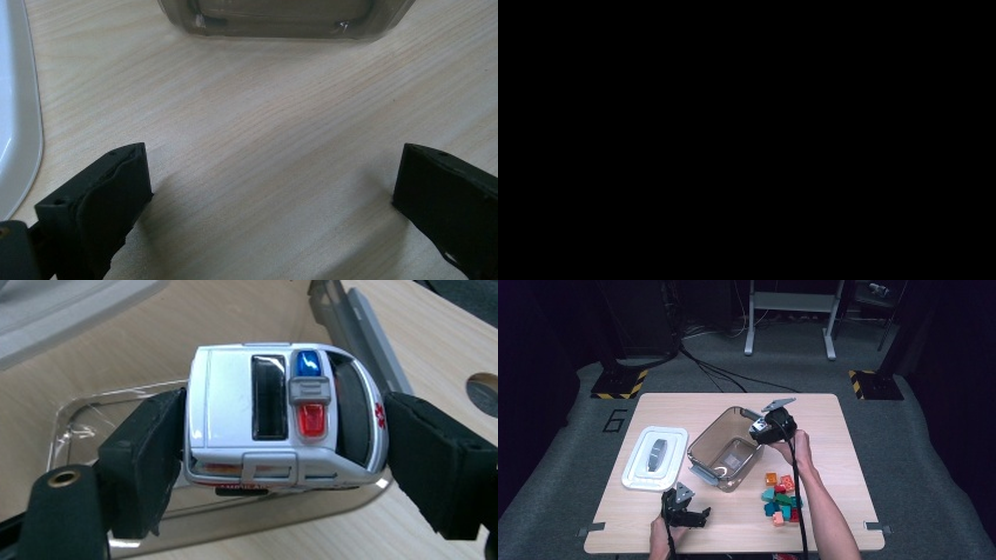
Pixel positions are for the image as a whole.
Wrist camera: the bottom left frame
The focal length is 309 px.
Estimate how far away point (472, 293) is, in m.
1.280
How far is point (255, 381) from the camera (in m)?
0.088
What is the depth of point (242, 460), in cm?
7.9
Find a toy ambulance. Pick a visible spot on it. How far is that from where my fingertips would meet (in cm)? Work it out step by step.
Where the fingertips would meet: pixel (280, 407), depth: about 11.2 cm
Toy ambulance: pixel (285, 413), depth: about 8.3 cm
Forward = object depth - fingertip depth = 8.3 - 11.2 = -2.9 cm
Right of the fingertips: about -0.1 cm
Down from the fingertips: about 0.0 cm
Straight-line distance = sqrt(forward^2 + right^2 + down^2) = sqrt((-2.9)^2 + (-0.1)^2 + 0.0^2) = 2.9 cm
